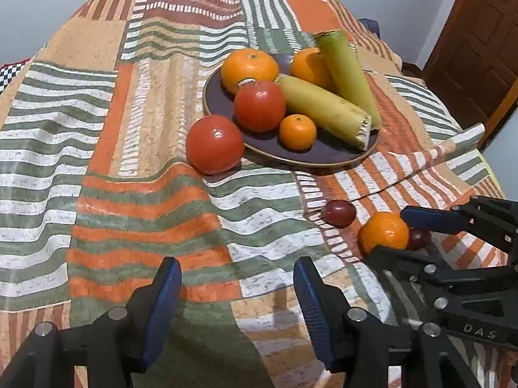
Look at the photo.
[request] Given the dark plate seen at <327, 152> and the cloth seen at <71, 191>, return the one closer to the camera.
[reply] the cloth
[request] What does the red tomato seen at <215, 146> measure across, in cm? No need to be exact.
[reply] 4 cm
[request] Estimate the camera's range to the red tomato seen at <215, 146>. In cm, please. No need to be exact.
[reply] 19 cm
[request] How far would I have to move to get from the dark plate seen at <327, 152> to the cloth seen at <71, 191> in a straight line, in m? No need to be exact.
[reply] 0.23 m
